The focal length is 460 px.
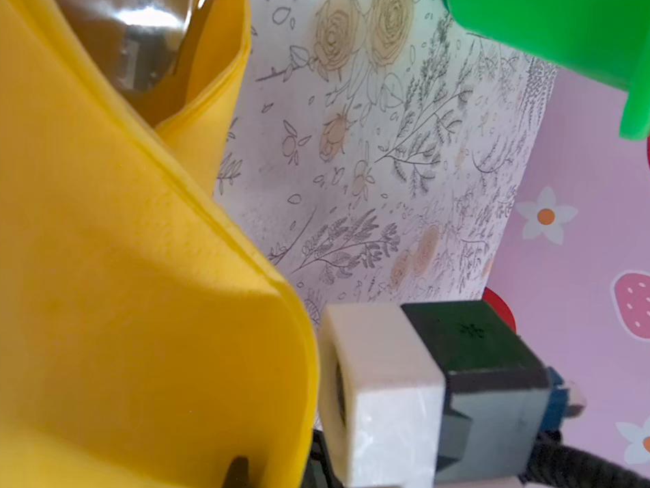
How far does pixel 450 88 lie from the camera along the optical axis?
28.4 centimetres

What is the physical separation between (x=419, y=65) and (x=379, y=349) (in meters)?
0.17

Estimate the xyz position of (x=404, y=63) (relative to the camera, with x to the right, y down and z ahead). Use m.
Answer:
(0.037, -0.082, 0.226)

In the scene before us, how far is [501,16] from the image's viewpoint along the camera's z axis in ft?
0.69

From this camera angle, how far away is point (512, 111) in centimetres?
41.6

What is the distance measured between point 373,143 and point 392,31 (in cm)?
4.9

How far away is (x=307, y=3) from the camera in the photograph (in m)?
0.15

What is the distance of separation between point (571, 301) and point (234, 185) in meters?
0.55

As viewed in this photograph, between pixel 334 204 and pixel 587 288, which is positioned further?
pixel 587 288

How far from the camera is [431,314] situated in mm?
120

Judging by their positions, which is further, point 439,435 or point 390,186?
point 390,186

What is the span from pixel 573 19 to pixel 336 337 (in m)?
0.16

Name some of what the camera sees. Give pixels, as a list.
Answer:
- rolled yellow paper napkin (91, 285)

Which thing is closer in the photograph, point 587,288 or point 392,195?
point 392,195

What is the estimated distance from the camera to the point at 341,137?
20.2 cm

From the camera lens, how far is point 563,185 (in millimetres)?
578

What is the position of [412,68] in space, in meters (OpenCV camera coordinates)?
(0.042, -0.083, 0.235)

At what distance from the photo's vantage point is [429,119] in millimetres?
274
